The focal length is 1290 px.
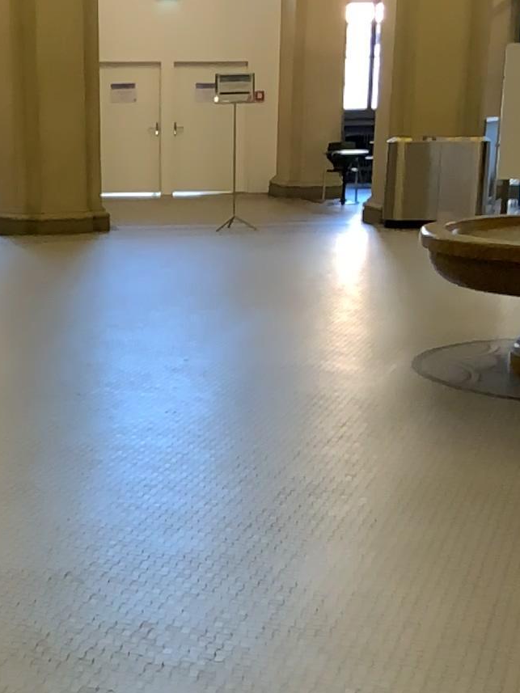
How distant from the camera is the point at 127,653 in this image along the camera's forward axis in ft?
11.8

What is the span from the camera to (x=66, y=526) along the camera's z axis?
4.60 m

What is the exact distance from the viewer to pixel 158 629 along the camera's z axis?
12.3ft

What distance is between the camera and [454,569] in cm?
432

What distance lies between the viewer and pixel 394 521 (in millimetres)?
4774
